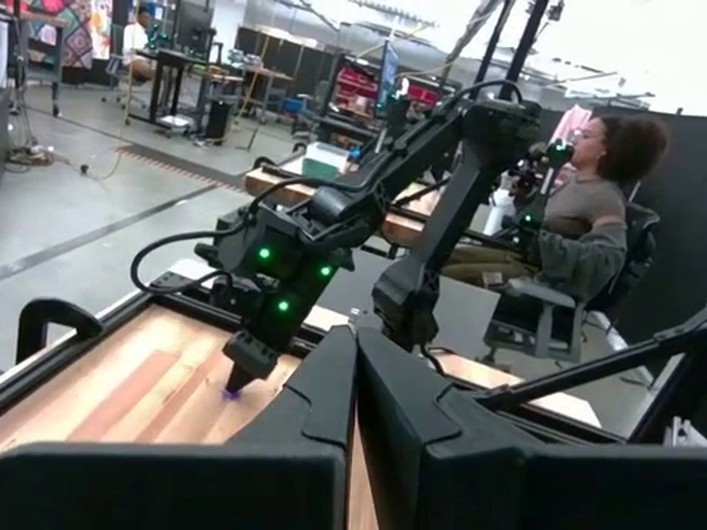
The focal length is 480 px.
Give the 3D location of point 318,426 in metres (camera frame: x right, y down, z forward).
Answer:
(-0.005, 0.021, 0.062)

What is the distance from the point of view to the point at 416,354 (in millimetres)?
709

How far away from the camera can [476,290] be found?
5.410ft

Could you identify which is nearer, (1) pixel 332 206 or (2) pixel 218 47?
(1) pixel 332 206

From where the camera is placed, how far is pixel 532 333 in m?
1.816

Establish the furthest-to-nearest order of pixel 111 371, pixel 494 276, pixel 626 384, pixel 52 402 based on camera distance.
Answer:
pixel 626 384 → pixel 494 276 → pixel 111 371 → pixel 52 402

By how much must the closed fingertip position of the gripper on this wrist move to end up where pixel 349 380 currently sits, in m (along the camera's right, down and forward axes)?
(-0.002, -0.001, -0.033)

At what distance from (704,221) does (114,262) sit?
3564mm

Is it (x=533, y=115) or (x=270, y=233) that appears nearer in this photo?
(x=270, y=233)

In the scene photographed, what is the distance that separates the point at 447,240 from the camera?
0.641m

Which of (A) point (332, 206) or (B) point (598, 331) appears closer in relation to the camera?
(A) point (332, 206)

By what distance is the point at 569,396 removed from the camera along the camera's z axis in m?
0.838

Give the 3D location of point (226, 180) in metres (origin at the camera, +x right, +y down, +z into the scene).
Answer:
(-1.248, -0.824, 4.561)

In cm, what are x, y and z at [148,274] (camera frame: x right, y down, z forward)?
(-113.6, 5.3, 254.3)

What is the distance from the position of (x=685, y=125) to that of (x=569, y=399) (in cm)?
362.9

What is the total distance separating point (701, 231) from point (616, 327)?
908mm

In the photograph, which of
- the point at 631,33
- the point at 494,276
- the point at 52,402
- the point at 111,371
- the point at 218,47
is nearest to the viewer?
the point at 52,402

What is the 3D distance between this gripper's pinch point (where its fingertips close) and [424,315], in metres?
0.555

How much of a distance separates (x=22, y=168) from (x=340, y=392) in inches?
166.24

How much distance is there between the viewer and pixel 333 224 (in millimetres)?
515

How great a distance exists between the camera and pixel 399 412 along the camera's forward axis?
0.227 feet

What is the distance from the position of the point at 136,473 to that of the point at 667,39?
5523 millimetres

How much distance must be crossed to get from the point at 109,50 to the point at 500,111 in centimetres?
599.8

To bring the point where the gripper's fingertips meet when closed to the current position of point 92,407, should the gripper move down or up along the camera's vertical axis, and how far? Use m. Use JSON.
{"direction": "down", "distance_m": 0.130}

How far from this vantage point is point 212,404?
0.545 meters

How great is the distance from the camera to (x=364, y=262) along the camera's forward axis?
5.463 ft

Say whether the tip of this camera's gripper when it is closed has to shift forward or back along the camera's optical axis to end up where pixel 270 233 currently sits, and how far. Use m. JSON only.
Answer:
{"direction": "forward", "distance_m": 0.375}
